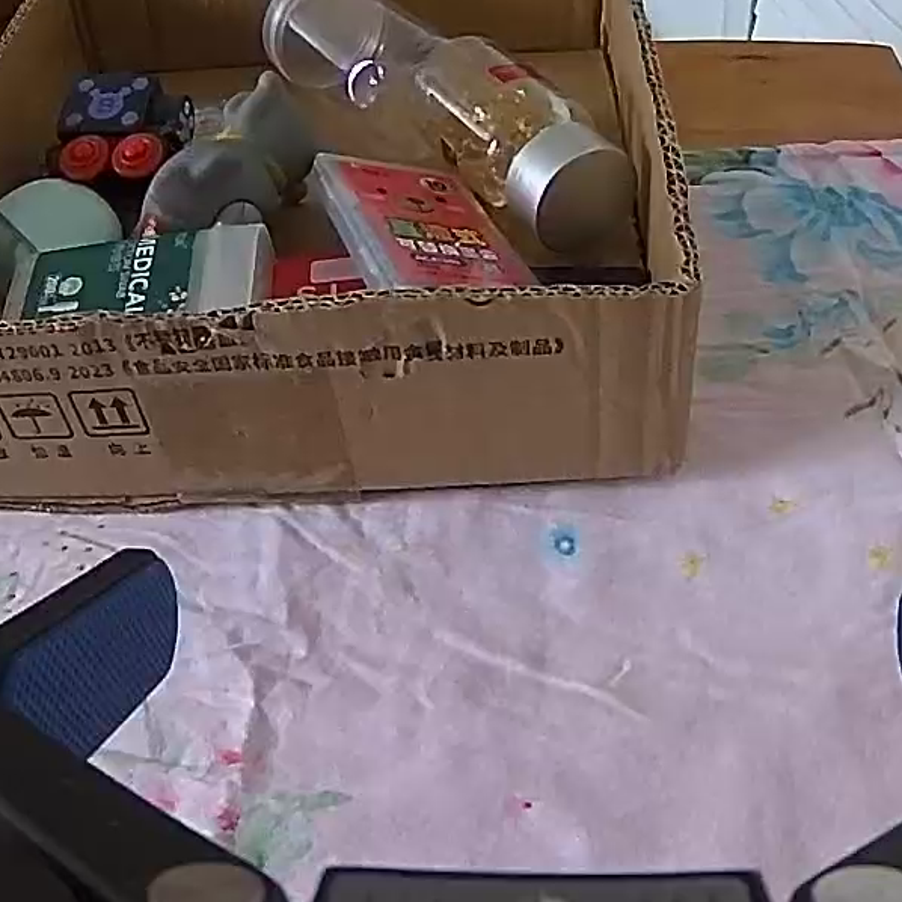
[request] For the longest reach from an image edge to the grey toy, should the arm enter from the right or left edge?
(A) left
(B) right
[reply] B
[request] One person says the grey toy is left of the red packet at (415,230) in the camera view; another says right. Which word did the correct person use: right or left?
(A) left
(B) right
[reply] A
